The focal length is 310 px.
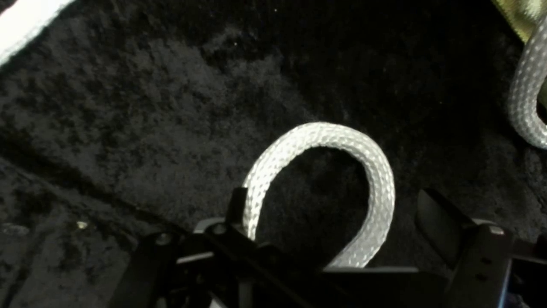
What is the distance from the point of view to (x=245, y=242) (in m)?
0.106

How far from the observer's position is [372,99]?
7.47 inches

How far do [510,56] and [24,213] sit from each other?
0.298 m

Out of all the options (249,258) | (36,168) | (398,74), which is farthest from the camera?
(398,74)

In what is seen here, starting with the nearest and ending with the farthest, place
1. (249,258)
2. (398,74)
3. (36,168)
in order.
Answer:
(249,258) < (36,168) < (398,74)

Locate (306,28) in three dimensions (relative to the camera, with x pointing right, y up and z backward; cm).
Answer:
(1.9, 7.6, -18.5)

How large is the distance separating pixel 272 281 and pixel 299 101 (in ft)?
0.392

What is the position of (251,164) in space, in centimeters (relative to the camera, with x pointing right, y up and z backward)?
(-1.3, -0.5, -17.4)

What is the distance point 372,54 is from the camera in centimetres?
19.2

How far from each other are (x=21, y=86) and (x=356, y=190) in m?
0.183

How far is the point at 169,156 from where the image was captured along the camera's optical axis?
0.545ft

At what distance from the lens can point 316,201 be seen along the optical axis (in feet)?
0.587

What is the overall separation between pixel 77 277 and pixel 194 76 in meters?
0.117

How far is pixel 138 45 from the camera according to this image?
0.167 meters

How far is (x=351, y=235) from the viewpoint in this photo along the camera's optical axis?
181mm

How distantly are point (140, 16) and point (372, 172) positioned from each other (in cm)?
15.1

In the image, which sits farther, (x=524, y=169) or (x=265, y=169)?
(x=524, y=169)

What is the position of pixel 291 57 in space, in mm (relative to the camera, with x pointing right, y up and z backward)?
(10, 57, -183)

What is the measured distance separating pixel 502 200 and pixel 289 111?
5.83 inches

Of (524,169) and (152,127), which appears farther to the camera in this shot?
(524,169)

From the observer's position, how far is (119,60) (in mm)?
164

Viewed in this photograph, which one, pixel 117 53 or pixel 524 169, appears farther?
pixel 524 169

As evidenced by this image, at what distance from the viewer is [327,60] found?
0.612 ft
